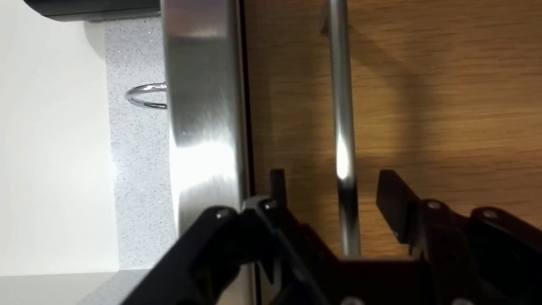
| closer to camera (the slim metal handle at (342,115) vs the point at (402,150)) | the slim metal handle at (342,115) |
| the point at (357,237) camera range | 5.6 inches |
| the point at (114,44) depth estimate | 35.6 inches |
